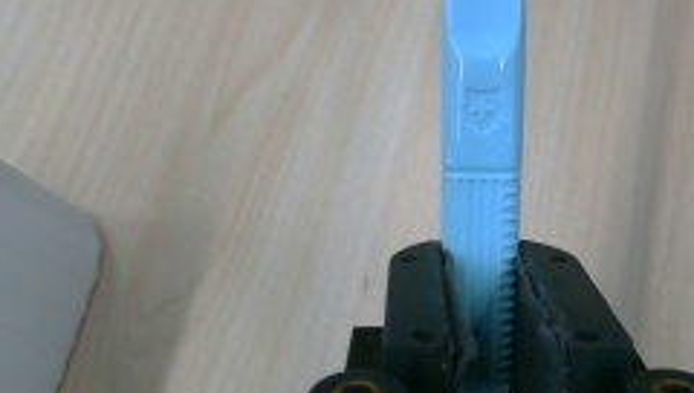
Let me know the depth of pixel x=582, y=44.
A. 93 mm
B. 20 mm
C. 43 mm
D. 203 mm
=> D
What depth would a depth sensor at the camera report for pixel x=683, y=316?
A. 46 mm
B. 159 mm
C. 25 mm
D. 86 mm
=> B
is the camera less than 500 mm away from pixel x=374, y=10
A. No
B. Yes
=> B
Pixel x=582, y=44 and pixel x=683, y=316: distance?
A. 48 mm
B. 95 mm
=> B
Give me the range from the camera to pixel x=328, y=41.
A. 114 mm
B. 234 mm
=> B
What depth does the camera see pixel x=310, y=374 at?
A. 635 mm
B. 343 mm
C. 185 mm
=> C
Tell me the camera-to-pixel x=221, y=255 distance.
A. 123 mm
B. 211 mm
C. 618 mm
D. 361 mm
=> B
